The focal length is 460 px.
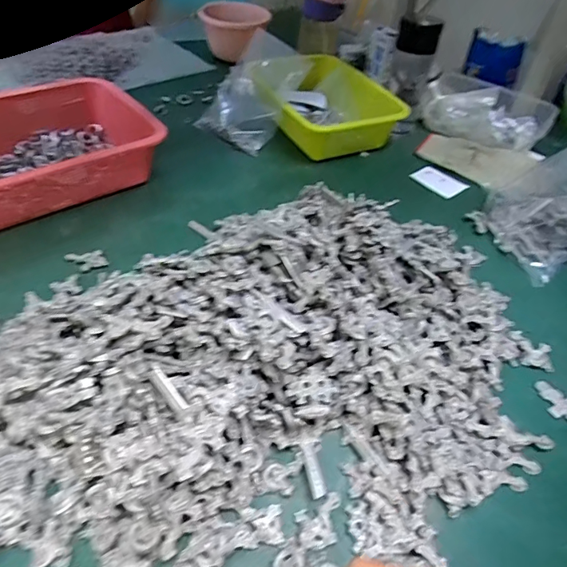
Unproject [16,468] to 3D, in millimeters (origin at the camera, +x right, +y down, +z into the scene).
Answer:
(-198, 137, 339)

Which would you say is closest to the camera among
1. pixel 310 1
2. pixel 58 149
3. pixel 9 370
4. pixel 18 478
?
pixel 18 478

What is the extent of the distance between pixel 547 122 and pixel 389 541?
2.712 ft

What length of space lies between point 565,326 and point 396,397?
26.1 cm

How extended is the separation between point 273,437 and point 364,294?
0.499ft

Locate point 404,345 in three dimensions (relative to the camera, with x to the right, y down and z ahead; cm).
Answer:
(11.3, 5.8, 42.6)

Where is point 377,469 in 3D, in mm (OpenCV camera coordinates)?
(75, 149, 367)

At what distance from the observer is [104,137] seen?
2.397 feet

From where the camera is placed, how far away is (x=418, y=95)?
2.641 feet

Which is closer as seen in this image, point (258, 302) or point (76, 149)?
point (258, 302)

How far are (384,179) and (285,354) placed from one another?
458 mm

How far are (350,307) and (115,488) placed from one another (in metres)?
0.243

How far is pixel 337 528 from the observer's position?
34.6 centimetres

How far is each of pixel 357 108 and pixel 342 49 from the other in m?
0.349

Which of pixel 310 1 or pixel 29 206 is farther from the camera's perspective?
pixel 310 1

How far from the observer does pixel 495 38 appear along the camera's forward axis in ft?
7.209

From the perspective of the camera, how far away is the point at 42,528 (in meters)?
0.324

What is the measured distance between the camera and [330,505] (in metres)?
0.355

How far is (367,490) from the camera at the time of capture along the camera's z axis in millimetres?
359

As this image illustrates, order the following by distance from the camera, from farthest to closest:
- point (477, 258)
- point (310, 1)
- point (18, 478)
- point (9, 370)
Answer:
point (310, 1)
point (477, 258)
point (9, 370)
point (18, 478)

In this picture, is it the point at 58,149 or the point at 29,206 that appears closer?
the point at 29,206

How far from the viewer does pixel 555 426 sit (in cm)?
41.7

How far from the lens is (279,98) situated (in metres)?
0.751
